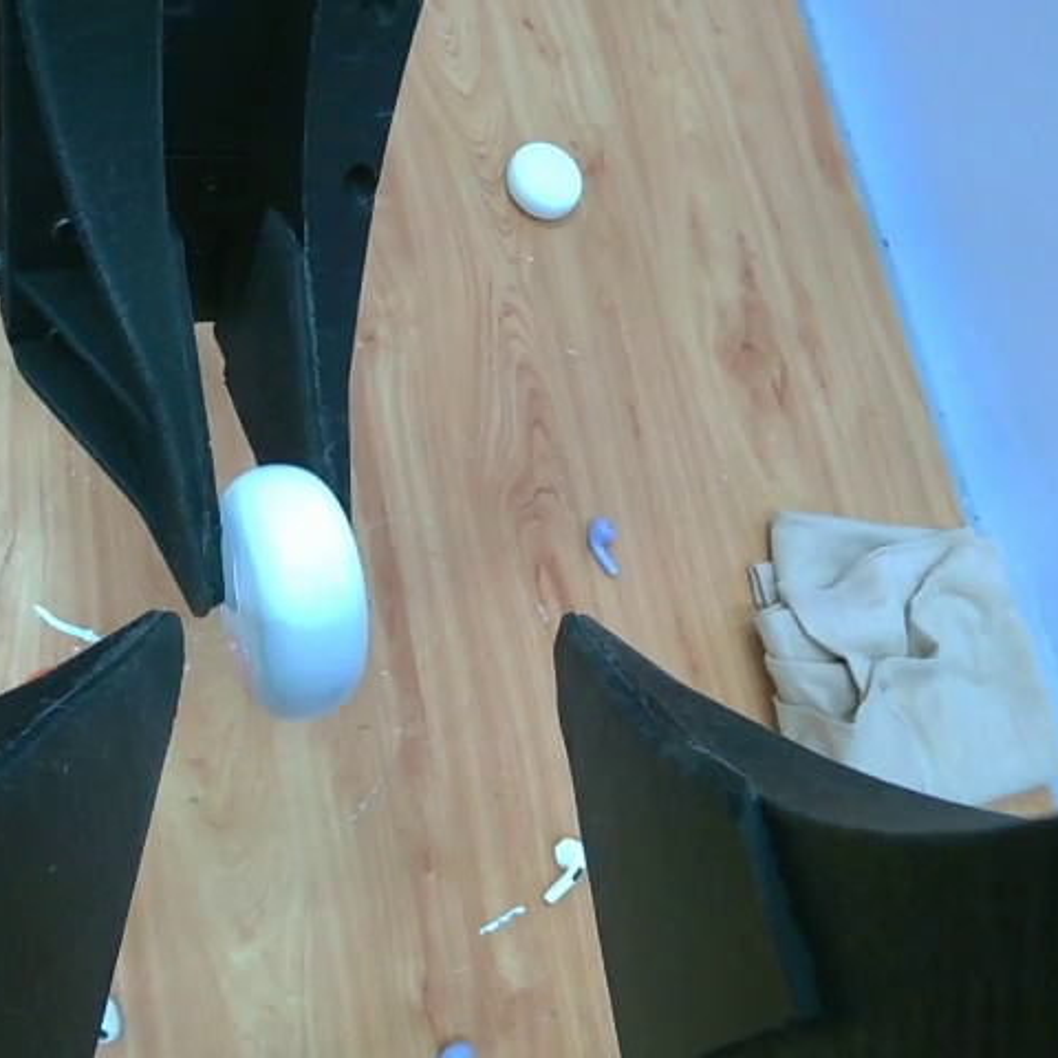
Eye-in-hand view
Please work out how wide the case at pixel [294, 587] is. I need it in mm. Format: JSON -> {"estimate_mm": 26}
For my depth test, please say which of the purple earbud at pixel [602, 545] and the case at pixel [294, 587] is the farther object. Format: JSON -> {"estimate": "purple earbud"}
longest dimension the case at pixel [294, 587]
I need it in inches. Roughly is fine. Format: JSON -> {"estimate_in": 2}
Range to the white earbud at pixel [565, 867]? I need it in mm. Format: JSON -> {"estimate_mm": 430}
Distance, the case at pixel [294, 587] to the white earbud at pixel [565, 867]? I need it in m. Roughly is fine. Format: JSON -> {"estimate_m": 0.34}
